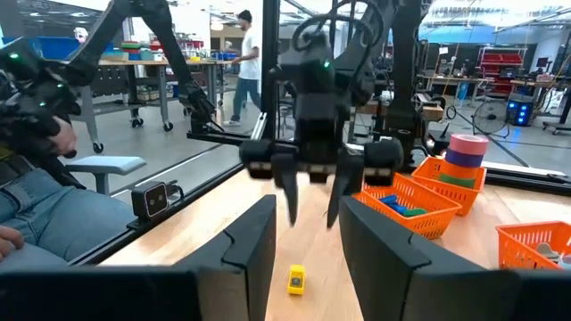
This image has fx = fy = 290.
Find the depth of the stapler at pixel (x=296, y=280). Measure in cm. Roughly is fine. 33 centimeters
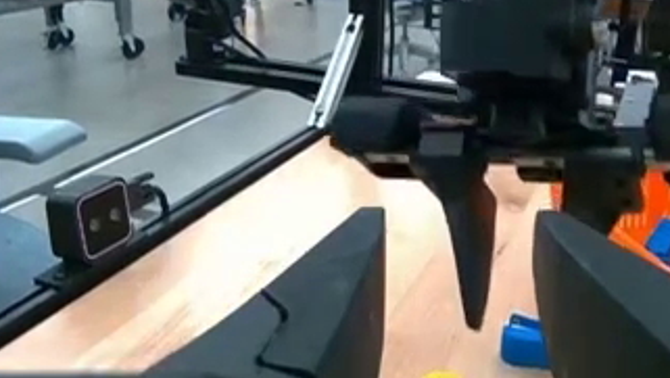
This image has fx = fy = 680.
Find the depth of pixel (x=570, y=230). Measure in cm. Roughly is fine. 9 centimeters
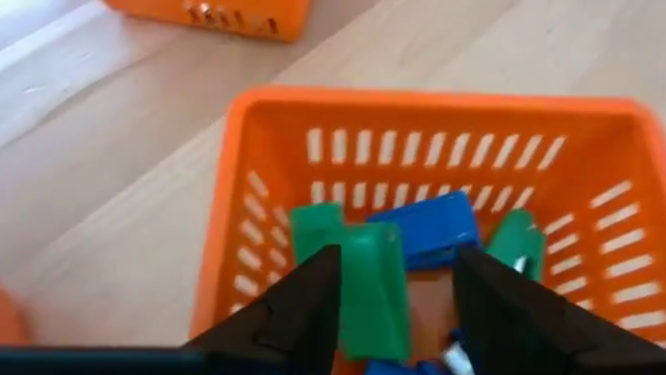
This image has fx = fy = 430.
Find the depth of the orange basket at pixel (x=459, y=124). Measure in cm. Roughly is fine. 12 centimeters
